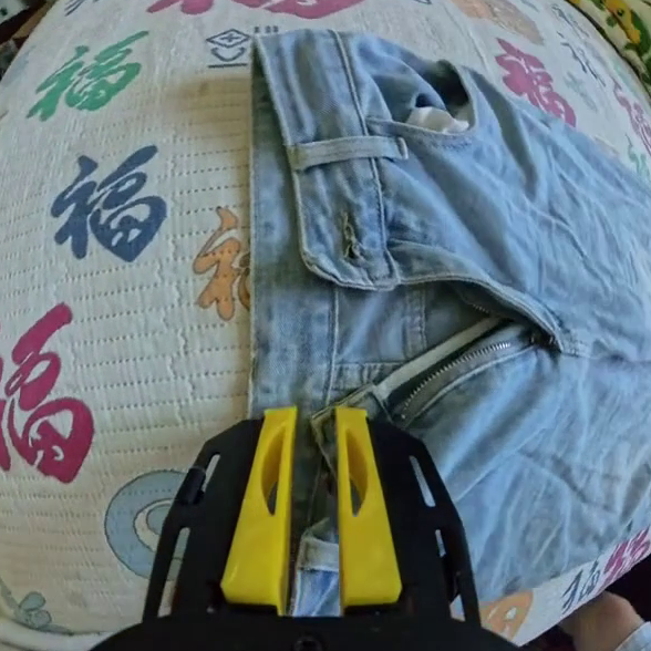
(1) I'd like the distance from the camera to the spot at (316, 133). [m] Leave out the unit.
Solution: 0.190
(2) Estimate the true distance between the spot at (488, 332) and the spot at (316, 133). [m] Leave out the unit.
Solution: 0.180
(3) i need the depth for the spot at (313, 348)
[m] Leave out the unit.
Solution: 0.202
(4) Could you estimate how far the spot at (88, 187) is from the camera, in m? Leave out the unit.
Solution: 0.185
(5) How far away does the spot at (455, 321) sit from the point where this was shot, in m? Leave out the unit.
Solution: 0.217
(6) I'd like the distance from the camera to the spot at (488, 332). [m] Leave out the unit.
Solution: 0.212
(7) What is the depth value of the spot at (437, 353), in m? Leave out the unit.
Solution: 0.210
